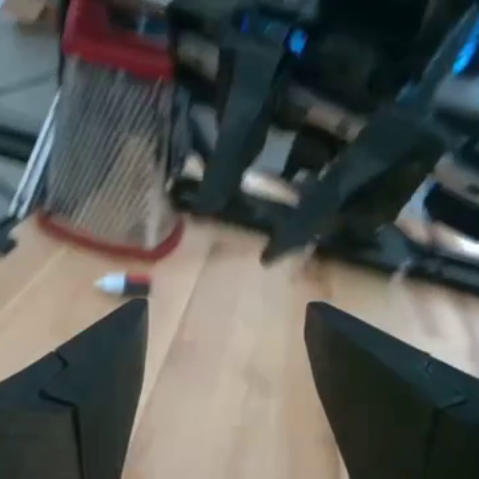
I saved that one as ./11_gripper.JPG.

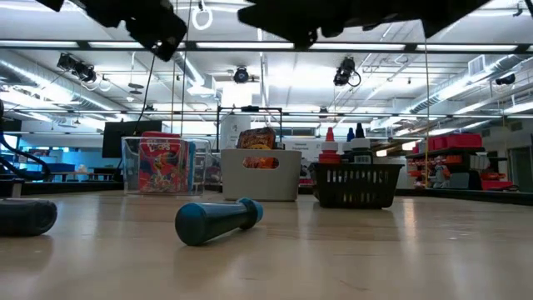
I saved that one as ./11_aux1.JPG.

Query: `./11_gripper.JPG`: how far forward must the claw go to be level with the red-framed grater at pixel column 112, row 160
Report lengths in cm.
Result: 31.7
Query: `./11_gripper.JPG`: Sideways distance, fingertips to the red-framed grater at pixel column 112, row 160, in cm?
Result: 9.0 left
